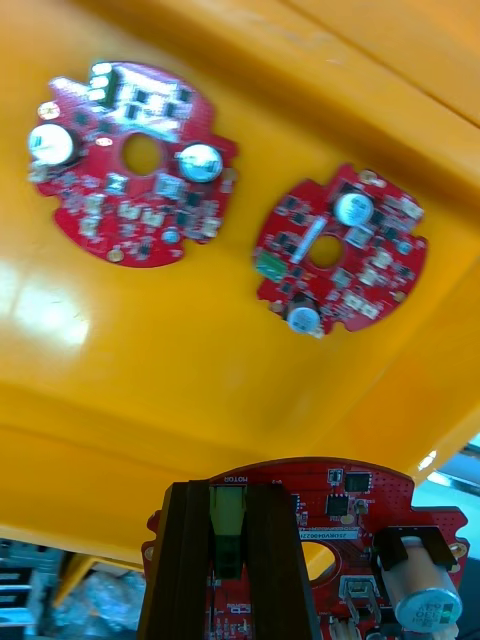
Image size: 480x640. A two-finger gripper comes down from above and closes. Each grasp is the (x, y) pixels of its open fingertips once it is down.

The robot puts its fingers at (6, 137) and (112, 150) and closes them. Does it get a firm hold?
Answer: Yes

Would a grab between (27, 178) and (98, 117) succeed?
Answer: Yes

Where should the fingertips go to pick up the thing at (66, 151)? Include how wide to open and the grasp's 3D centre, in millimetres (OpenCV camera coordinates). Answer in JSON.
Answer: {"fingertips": [[58, 97], [62, 188]], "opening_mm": 38, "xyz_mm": [-75, -73, 173]}

